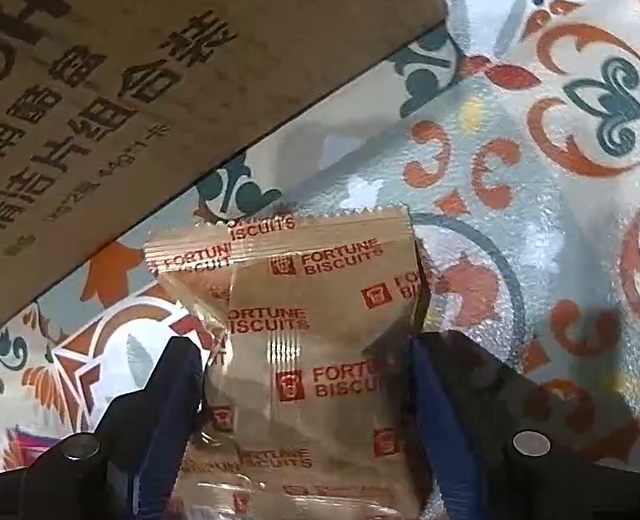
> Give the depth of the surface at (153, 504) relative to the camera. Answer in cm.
around 7.9 centimeters
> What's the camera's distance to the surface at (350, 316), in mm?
around 119 millimeters
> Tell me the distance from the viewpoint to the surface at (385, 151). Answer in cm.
around 13.8 centimeters
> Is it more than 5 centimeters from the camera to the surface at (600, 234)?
yes
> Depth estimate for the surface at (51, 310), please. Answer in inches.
around 7.4 inches
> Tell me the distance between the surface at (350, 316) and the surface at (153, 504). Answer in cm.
around 6.1 centimeters
